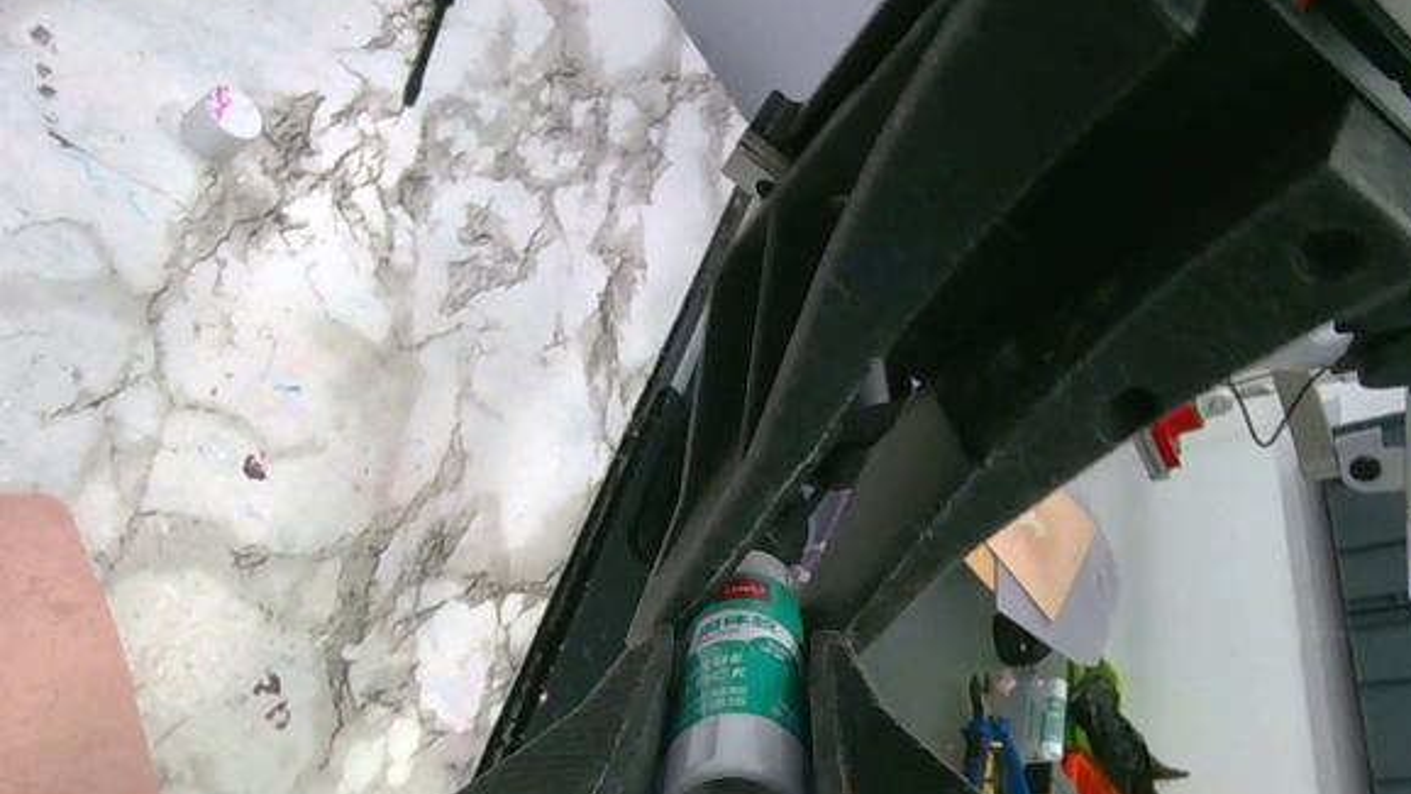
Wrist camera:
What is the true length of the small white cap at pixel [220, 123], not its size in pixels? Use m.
0.029
